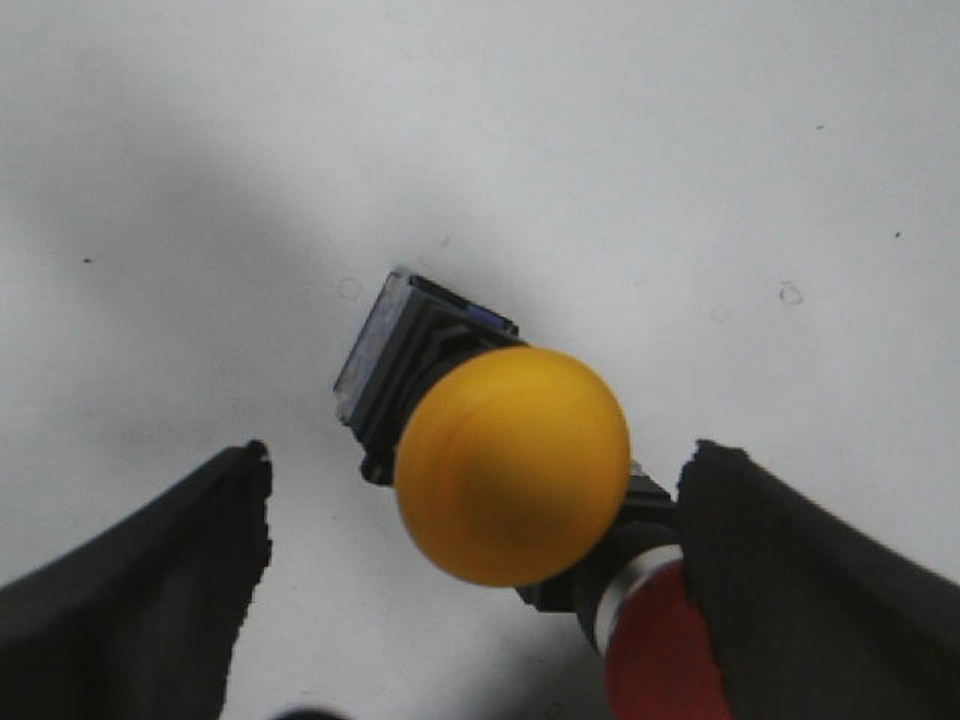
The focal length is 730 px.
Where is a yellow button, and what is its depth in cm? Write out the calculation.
Location: (515, 446)
Edge pixels: (405, 520), (621, 412)
Span in pixels = √((621 − 405)² + (520 − 412)²) = 241 px
Real span ≈ 3.8 cm
Depth = focal length × real span ÷ span in pixels = 730 × 3.8 ÷ 241 = 11.5 cm
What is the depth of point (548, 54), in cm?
18.2
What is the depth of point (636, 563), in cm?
14.1
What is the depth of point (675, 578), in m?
0.13
